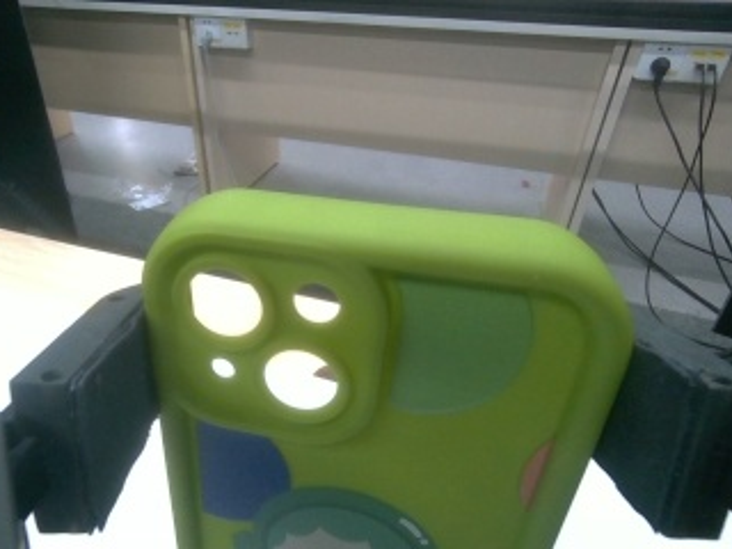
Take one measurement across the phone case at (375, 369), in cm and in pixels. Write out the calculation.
Actual size ≈ 7.8 cm
Opposite edges: (156, 369), (623, 369)
Size in pixels = 623 − 156 = 467 px
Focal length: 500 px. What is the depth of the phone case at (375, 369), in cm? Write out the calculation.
Depth = focal length × actual size / size in pixels = 500 × 7.8 / 467 = 8.4 cm
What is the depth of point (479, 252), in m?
0.07
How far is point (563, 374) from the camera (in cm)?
7.8
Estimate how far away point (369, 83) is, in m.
1.46
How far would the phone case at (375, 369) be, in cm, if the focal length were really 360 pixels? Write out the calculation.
Depth = focal length × actual size / size in pixels = 360 × 7.8 / 467 = 6.0 cm
